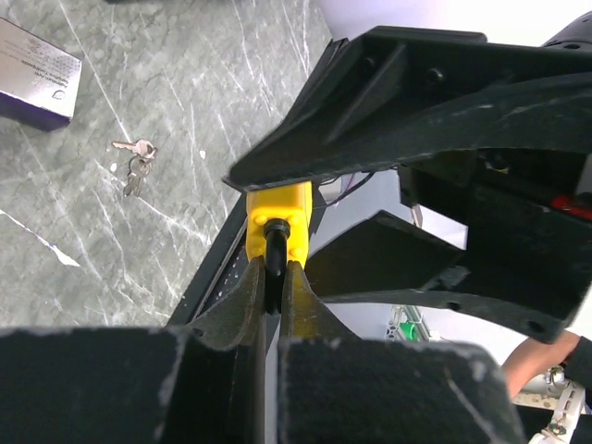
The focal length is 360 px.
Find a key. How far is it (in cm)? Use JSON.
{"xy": [141, 168], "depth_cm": 34.0}
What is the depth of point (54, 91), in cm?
24.4
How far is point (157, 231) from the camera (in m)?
0.353
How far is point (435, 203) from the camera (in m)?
0.192
